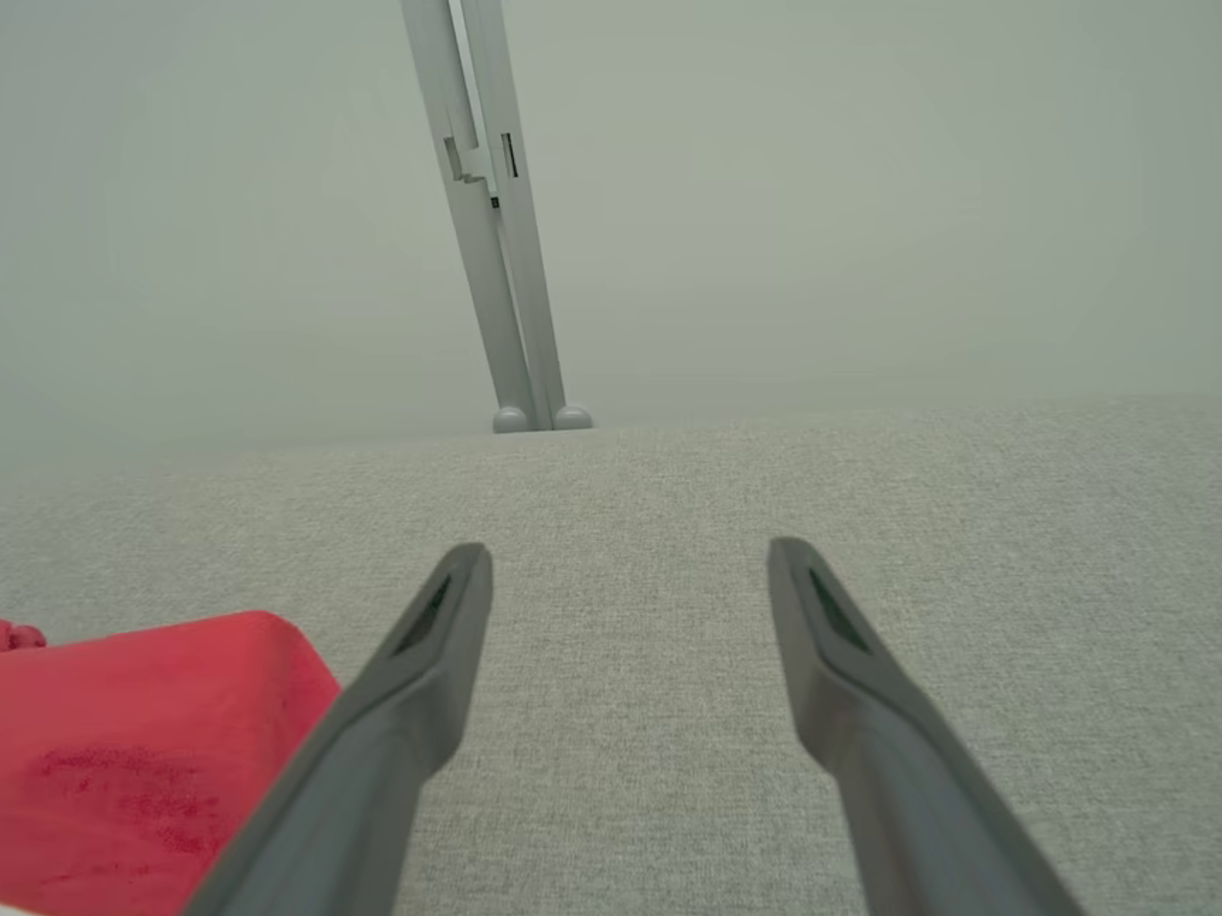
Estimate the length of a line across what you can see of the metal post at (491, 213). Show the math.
Real size ≈ 7.7 cm
Edge pixels: (453, 222), (532, 205)
Size in the image = √((532 − 453)² + (222 − 205)²) = 81 px
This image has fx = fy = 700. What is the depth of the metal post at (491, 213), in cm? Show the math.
Depth = focal length × real size ÷ size in the image = 700 × 7.7 ÷ 81 = 66.5 cm
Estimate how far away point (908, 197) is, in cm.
58.4
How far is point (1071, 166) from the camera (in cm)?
55.8
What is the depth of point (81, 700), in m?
0.176
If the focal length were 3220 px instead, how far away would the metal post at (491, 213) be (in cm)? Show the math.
Depth = focal length × real size ÷ size in the image = 3220 × 7.7 ÷ 81 = 306.1 cm
